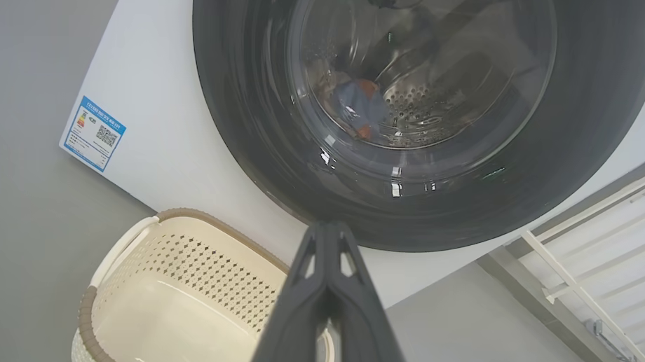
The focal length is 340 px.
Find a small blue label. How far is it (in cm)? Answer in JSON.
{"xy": [96, 132], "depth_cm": 48.9}
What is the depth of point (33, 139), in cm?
50.7
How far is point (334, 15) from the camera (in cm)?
38.3
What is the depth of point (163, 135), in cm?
47.4
